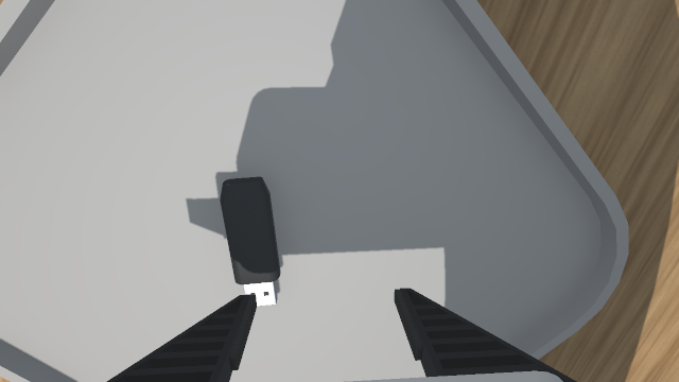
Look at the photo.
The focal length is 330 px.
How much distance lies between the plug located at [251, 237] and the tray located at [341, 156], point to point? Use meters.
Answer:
0.044m
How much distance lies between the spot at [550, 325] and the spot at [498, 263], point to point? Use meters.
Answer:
0.044m
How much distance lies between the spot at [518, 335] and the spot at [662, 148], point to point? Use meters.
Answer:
0.100m
